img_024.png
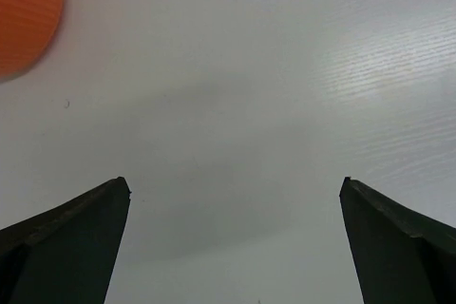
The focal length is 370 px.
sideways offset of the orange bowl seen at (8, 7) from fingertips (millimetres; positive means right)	-145
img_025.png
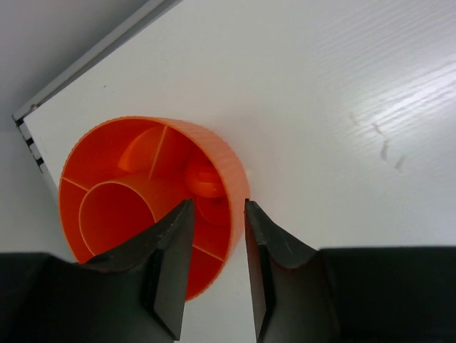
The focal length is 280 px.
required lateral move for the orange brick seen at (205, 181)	left
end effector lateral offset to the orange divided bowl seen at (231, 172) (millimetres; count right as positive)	+8
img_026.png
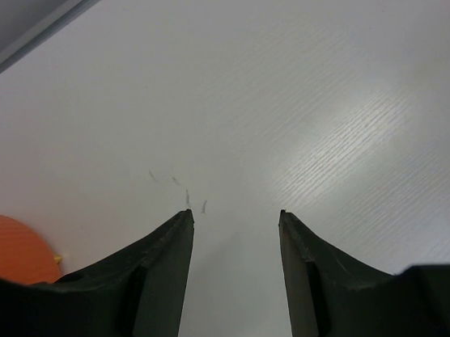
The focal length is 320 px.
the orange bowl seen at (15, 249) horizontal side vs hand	left
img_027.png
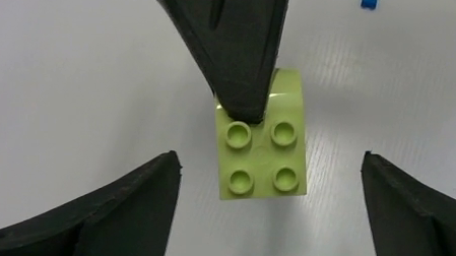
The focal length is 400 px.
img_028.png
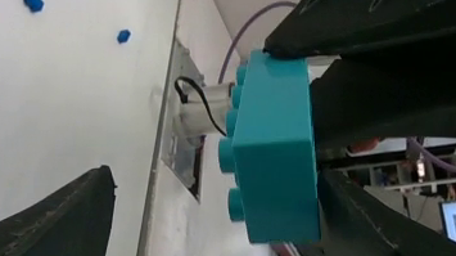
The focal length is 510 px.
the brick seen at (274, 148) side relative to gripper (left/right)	right
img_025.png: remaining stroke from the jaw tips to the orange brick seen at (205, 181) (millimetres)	56
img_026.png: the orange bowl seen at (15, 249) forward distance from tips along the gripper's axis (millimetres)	30
